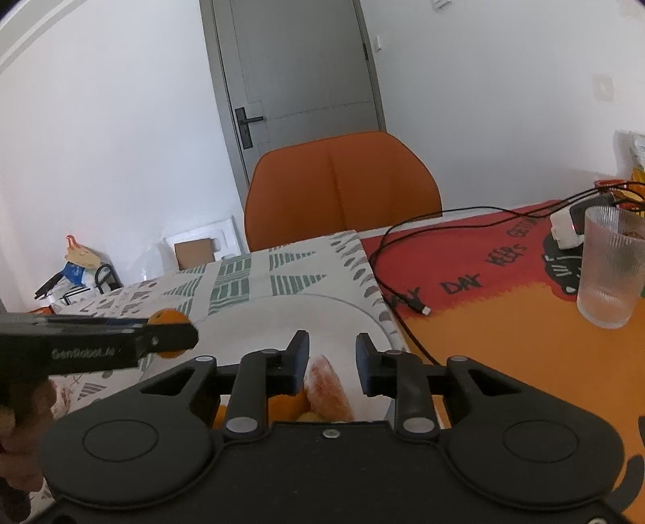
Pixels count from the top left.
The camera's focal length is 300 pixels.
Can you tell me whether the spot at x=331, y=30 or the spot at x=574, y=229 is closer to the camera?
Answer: the spot at x=574, y=229
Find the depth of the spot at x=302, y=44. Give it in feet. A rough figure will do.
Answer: approximately 4 ft
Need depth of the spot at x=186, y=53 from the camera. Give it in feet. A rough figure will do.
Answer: approximately 4 ft
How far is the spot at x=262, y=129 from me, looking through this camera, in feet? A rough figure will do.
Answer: approximately 5 ft
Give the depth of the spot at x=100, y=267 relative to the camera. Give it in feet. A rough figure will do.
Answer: approximately 5 ft
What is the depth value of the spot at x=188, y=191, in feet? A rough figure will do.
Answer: approximately 5 ft
